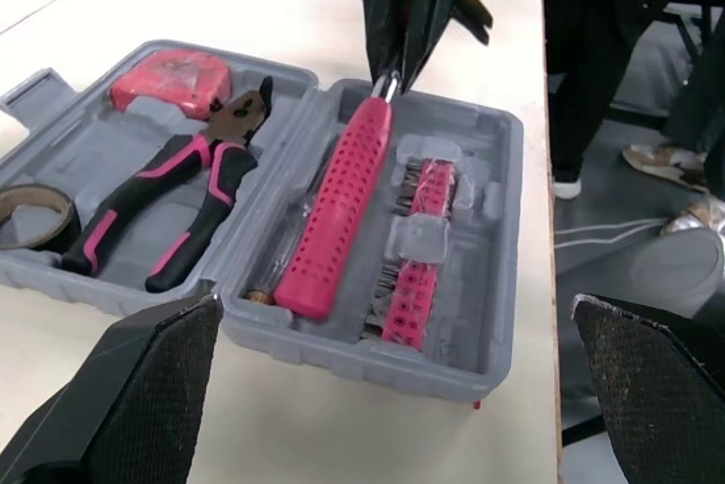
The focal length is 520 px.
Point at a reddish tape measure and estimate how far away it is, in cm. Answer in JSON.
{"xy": [172, 82], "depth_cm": 30.4}
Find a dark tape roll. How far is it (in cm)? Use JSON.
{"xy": [21, 215], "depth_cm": 23.5}
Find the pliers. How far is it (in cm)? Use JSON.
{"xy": [214, 207], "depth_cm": 24.2}
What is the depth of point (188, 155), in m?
0.27
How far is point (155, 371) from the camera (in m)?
0.07
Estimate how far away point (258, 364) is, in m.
0.20
